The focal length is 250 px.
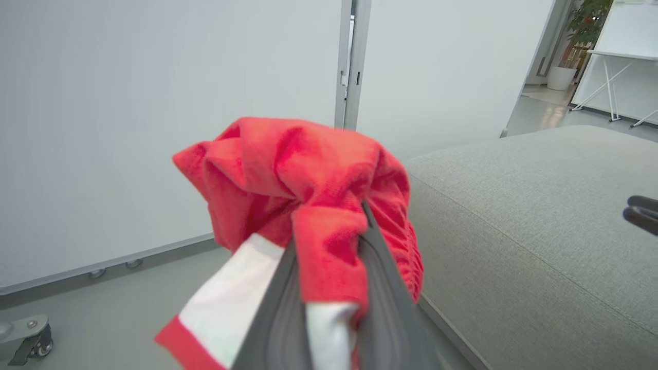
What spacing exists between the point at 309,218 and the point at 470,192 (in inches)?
19.13

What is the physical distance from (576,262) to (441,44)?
0.727 meters

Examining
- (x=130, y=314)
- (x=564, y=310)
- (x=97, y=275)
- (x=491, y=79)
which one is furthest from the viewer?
(x=491, y=79)

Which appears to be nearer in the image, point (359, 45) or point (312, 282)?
point (312, 282)

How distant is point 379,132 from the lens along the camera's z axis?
0.853 metres

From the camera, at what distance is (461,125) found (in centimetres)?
107.3

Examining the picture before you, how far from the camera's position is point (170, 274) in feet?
2.188

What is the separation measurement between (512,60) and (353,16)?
825 mm

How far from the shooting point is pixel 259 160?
7.5 cm

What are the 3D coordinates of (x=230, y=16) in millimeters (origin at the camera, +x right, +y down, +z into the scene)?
(-201, -325, 503)

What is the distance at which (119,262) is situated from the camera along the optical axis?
609mm

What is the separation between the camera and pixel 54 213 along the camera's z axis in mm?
493

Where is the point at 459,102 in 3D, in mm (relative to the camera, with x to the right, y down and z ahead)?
(516, -296, 990)

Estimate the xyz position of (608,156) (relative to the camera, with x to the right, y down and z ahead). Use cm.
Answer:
(72.7, -5.2, 62.0)

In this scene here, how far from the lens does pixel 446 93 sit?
932mm

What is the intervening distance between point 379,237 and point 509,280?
416 millimetres

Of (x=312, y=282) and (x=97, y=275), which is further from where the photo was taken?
(x=97, y=275)

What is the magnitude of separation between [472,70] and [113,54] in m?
1.079

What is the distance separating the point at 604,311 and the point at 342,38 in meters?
0.705

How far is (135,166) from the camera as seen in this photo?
0.536 meters

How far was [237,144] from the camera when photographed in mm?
88

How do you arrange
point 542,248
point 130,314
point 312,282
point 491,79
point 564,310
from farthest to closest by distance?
point 491,79 > point 130,314 > point 542,248 > point 564,310 > point 312,282

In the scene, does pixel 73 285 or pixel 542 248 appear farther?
pixel 73 285
